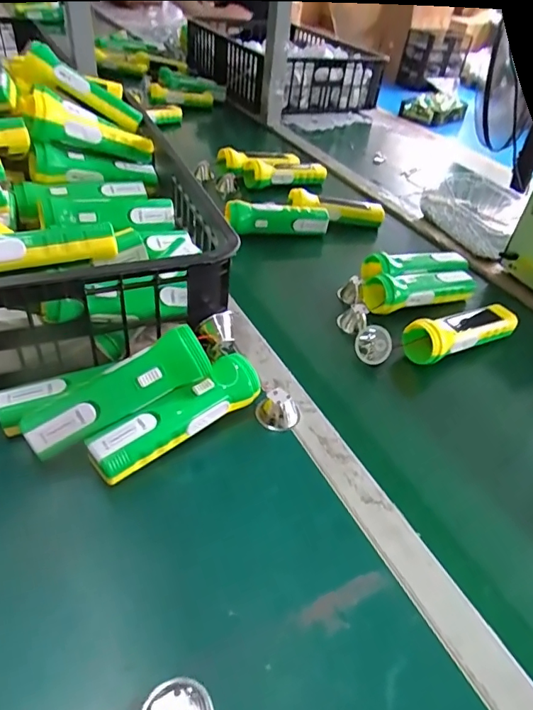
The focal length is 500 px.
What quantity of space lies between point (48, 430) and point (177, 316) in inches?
6.46

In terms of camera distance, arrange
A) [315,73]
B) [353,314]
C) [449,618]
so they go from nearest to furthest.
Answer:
[449,618]
[353,314]
[315,73]

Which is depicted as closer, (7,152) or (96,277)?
(96,277)

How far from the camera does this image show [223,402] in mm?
463

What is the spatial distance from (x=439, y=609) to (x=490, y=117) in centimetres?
149.9

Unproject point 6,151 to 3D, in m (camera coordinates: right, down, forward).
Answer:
(-0.320, -0.250, 0.614)

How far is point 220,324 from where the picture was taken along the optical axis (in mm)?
493

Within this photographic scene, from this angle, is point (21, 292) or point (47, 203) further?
point (47, 203)

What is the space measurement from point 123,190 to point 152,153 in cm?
9.5

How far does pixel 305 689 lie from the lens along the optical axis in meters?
0.32

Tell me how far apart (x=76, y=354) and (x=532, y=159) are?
60.22 inches

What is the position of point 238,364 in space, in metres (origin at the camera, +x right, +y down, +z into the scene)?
(-0.027, 0.009, 0.490)

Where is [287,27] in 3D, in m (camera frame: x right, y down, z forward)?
(0.051, -0.801, 1.221)

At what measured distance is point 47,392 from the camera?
46.1cm

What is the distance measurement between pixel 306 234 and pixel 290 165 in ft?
0.75

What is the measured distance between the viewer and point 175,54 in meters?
2.00

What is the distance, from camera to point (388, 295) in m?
0.65

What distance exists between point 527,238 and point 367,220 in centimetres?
25.8

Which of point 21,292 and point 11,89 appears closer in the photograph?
point 21,292

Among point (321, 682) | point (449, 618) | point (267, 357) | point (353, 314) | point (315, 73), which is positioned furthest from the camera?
point (315, 73)

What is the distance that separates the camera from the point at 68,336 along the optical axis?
47.0 centimetres

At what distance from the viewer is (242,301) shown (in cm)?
95.2

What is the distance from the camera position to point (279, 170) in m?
0.98
